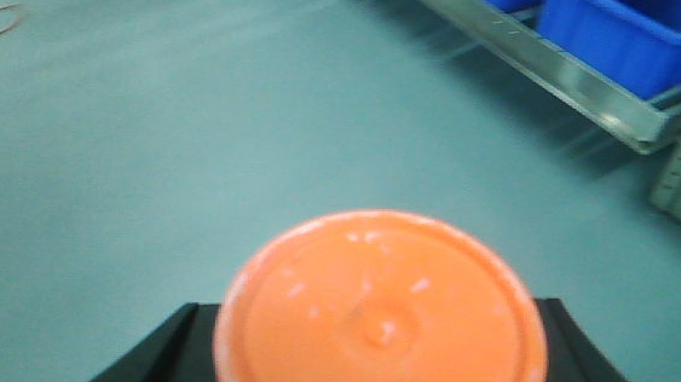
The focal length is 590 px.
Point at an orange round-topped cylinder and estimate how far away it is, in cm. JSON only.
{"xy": [379, 329], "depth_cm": 8.7}
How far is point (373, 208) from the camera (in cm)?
161.9
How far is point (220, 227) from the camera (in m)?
1.42
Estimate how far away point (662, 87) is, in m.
1.52
